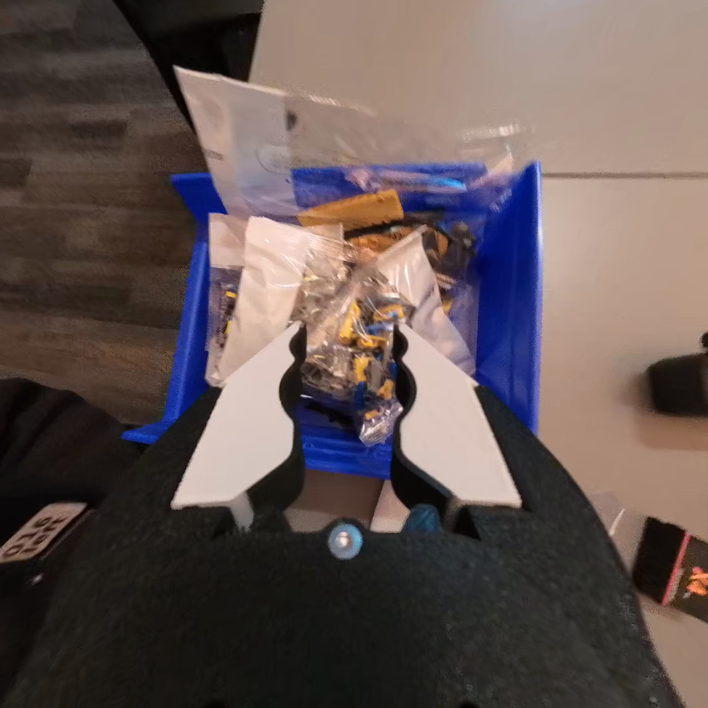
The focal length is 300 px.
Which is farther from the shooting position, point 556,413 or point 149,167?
point 149,167

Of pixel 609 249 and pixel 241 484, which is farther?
pixel 609 249

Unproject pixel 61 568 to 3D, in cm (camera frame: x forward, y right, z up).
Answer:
(17.9, -17.6, -12.9)

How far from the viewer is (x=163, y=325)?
1.170 meters

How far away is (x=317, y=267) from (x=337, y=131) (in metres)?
0.094

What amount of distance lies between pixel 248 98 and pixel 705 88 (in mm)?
454

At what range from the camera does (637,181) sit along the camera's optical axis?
11.18 inches

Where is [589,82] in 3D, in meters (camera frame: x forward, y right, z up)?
(0.324, 0.257, 0.296)

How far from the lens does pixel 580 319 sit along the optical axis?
0.273 metres

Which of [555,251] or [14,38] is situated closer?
[555,251]

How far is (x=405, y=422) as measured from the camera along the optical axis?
0.264 ft

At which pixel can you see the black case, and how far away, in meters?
(678,383), 0.228 meters

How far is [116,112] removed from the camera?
1.390 metres

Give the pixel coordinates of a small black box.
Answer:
(666,571)

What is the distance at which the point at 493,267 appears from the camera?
24.4 centimetres

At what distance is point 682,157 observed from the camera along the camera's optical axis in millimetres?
294

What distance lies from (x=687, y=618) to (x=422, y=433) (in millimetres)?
335

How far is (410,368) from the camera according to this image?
10.3 cm

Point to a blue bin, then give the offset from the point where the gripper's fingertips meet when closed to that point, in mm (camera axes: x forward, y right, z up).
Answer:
(509, 287), offset (61, 112, 34)

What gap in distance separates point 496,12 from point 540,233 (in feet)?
1.247
